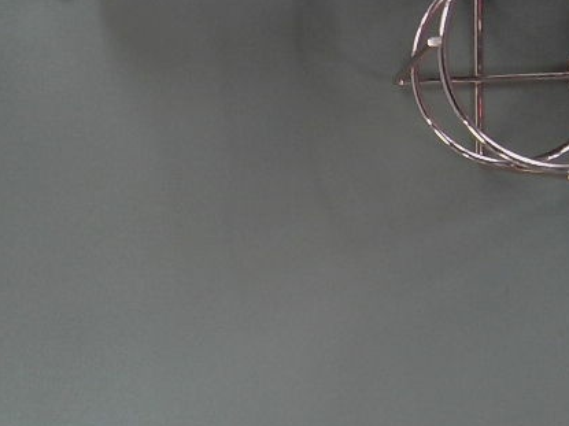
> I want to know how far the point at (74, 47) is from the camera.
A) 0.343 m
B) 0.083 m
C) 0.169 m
A
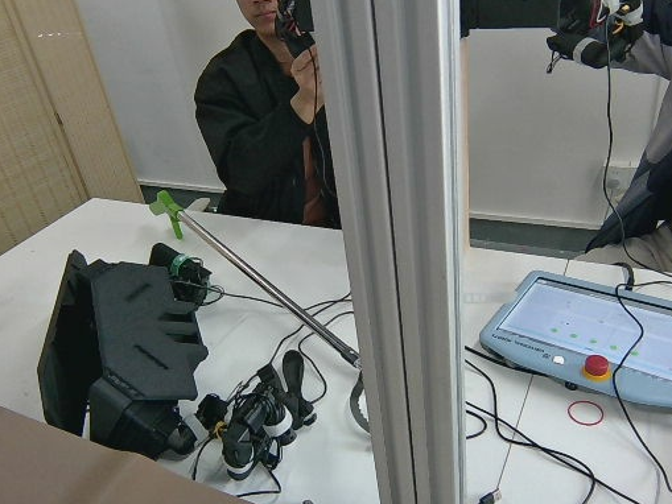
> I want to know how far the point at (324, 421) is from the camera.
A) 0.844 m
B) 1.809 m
A
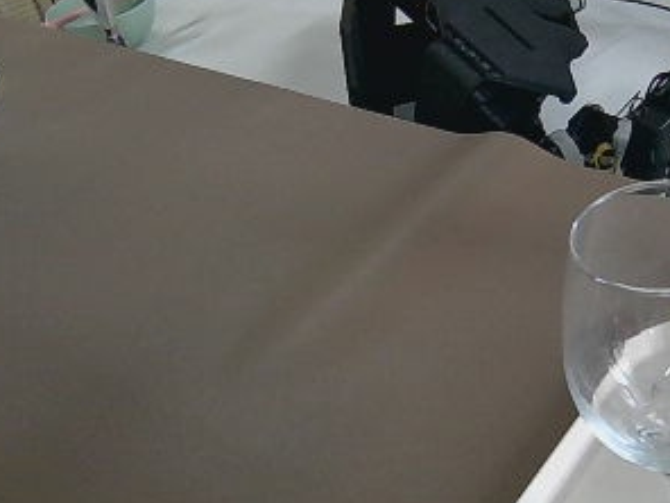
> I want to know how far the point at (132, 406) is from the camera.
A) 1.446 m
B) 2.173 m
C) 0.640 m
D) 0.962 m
C
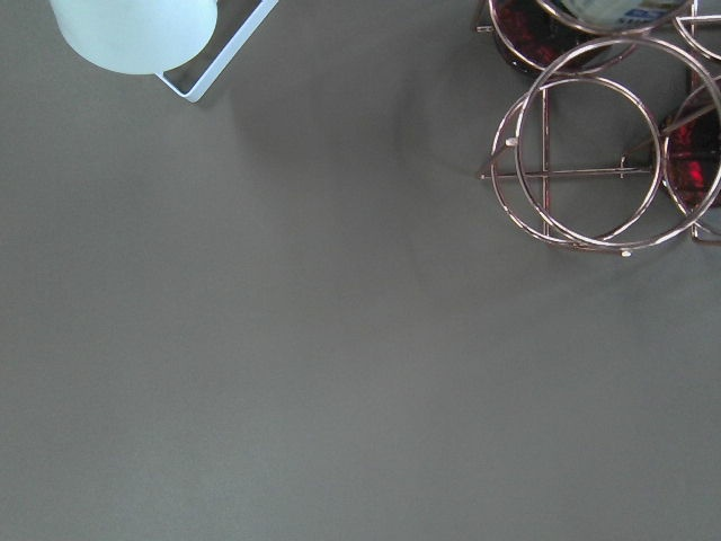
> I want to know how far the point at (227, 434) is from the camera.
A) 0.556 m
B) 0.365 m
B
